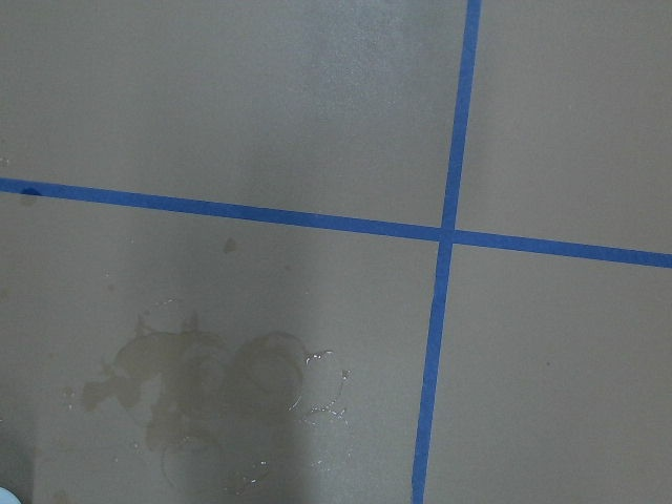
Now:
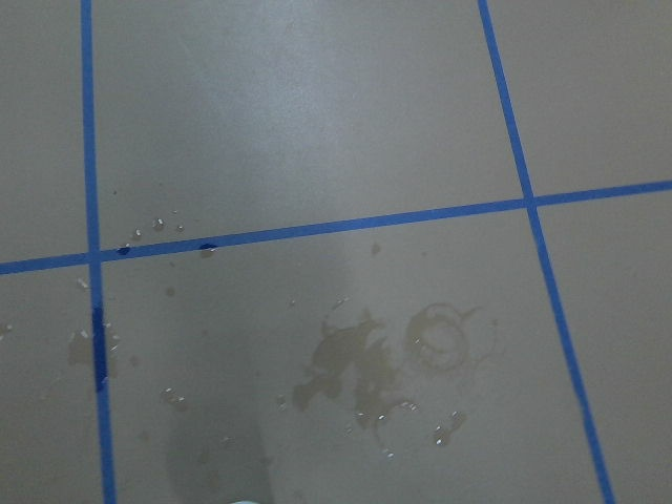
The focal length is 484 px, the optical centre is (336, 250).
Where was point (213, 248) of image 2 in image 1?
[37, 196]
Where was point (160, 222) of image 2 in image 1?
out of view
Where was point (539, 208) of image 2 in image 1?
[456, 245]
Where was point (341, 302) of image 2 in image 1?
[168, 301]
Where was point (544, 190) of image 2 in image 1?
[471, 224]
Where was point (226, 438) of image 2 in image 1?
[0, 414]
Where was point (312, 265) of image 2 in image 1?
[146, 246]
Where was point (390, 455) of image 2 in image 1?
[173, 487]
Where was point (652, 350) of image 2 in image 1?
[534, 463]
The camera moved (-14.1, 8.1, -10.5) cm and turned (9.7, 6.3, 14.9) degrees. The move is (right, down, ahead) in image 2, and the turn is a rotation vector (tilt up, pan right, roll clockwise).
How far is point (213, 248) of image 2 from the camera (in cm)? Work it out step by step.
Match in image 1: (37, 196)
Lens distortion: small
Without the rotation = (37, 196) rotated by (-9.7, -6.3, -14.9) degrees = (-38, 369)
Disparity in x = -38 - 213 = -251 px
Pixels from centre = -38 - 336 = -374 px
Depth = (focal length × move right - pixels from centre × move ahead) / disparity = (484 × (-14.1) - (-374) × (-10.5)) / (-251) = (-6824.4 - 3927) / (-251) = -10751.4 / (-251) = 42.8 cm
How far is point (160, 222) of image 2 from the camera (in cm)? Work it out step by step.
Match in image 1: out of view, so can't triangulate
Estimated depth ≈ 42.9 cm
